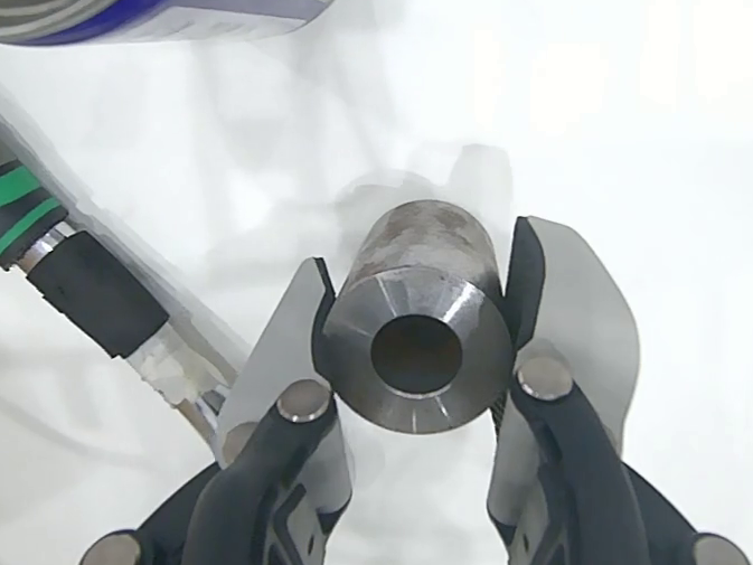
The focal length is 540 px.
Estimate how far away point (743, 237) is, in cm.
15.5
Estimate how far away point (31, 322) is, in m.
0.16
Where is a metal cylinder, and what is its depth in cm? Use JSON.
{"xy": [414, 335], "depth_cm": 10.0}
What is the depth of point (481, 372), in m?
0.10
